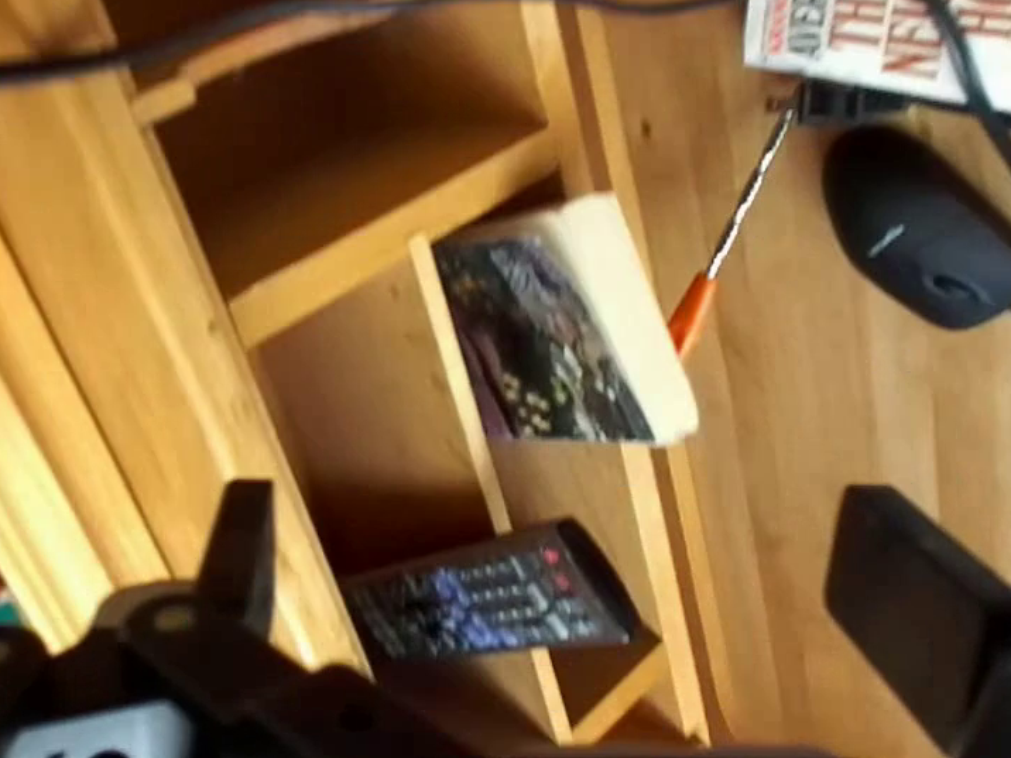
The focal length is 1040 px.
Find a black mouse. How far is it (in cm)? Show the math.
Location: (926, 237)
Endpoints: (831, 149), (1003, 310)
Size in the image = sqrt((1003 - 831)**2 + (310 - 149)**2) = 236 px
Real size ~ 10.4 cm
Depth = focal length * real size / size in the image = 1040 * 10.4 / 236 = 45.8 cm
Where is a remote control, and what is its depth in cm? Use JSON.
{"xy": [511, 593], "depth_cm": 41.1}
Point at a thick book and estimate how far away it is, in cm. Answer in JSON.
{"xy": [575, 367], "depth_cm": 42.3}
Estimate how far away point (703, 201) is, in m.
0.574
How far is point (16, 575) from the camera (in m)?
0.272
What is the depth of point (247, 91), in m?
0.449
